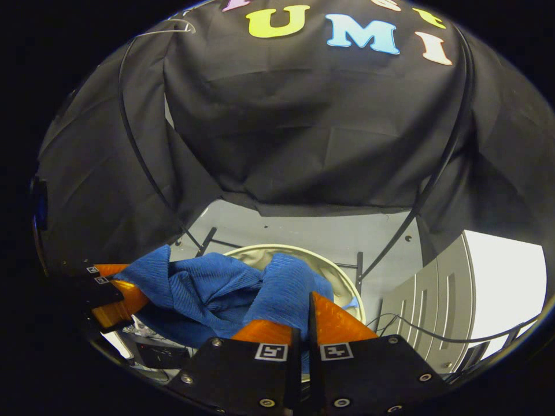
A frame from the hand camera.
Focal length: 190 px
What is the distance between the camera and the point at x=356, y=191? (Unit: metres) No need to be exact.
It's roughly 0.89 m from the lens.

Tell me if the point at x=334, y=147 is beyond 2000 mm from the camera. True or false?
False.

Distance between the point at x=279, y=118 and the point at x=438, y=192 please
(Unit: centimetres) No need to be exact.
The distance is about 97 cm.

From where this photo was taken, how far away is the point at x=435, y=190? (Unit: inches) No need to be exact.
I'd estimate 31 in.

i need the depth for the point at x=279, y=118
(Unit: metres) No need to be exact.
That's 0.72 m.

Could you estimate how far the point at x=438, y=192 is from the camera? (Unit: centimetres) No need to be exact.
I'd estimate 76 cm.

